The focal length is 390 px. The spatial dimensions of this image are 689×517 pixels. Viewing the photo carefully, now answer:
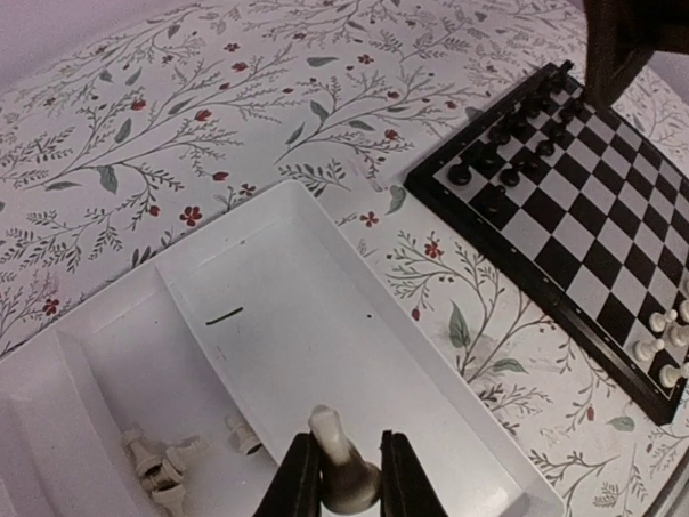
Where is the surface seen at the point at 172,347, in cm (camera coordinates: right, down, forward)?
(-10.7, 5.6, 22.3)

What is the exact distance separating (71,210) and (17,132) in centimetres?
15.9

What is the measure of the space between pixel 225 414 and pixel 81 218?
191 millimetres

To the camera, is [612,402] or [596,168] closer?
[612,402]

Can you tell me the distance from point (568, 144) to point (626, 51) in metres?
0.199

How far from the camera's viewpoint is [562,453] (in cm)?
20.9

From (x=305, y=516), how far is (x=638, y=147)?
44.9 cm

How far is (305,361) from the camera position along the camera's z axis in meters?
0.227

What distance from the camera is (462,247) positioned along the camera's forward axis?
272mm

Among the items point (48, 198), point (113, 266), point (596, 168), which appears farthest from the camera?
point (596, 168)

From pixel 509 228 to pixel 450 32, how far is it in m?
0.287

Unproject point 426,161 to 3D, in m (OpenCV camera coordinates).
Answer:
(0.062, -0.073, 0.284)

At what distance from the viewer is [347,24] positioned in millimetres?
391

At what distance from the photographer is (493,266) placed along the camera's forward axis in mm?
267

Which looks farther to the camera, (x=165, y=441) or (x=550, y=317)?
(x=550, y=317)

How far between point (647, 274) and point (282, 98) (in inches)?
13.83

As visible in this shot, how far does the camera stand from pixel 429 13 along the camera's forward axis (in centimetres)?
42.2

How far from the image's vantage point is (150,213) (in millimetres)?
265

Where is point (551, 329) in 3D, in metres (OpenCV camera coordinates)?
(0.147, 0.051, 0.248)

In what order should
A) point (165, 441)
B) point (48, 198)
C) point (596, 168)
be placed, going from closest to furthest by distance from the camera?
1. point (165, 441)
2. point (48, 198)
3. point (596, 168)

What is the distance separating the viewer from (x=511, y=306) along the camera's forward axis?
254 mm

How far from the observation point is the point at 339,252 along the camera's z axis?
0.249 metres
